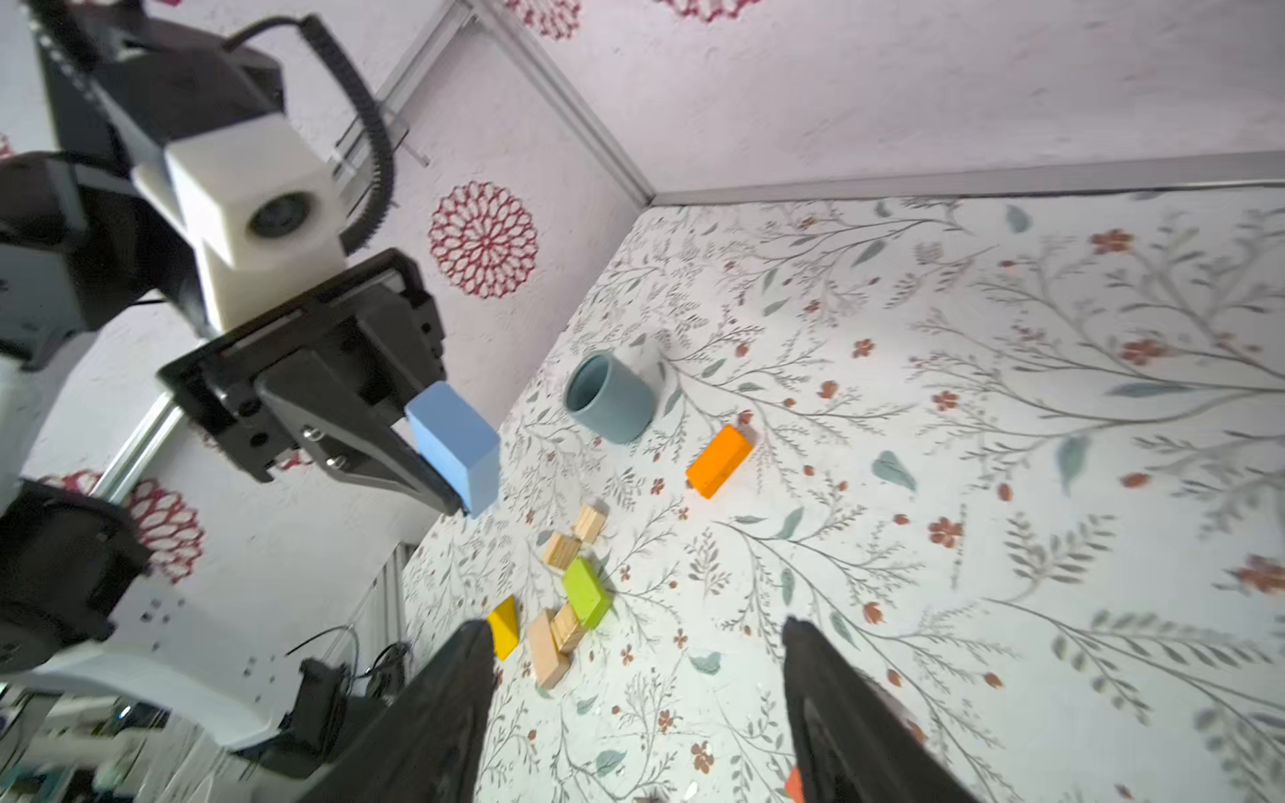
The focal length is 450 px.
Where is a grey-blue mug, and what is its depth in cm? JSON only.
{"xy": [609, 399], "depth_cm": 44.9}
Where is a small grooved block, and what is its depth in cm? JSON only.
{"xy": [729, 450], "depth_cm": 37.7}
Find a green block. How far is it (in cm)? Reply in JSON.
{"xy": [586, 595], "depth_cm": 40.9}
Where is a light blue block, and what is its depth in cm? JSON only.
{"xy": [457, 441], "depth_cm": 14.4}
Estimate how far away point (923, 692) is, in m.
0.232
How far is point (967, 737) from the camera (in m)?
0.214
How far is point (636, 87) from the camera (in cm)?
59.5
